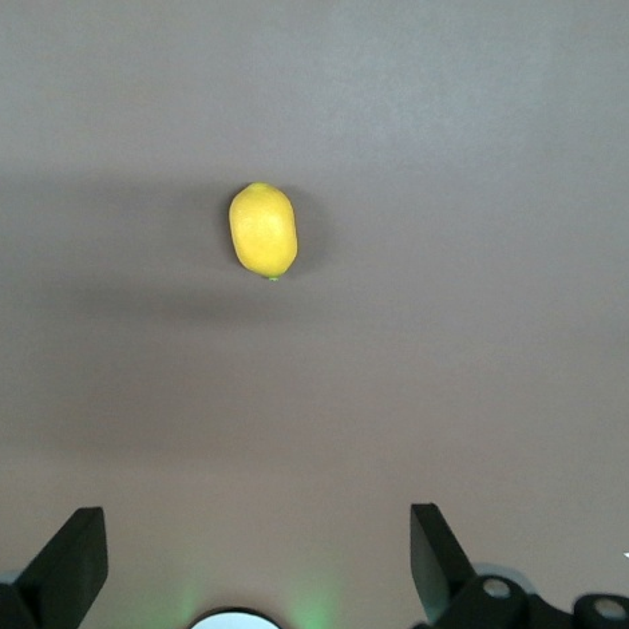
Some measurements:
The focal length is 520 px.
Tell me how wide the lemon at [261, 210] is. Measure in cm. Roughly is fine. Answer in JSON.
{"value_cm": 6}
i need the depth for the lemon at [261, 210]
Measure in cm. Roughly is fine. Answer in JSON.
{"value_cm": 45}
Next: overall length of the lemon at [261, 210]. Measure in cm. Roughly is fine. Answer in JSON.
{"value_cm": 9}
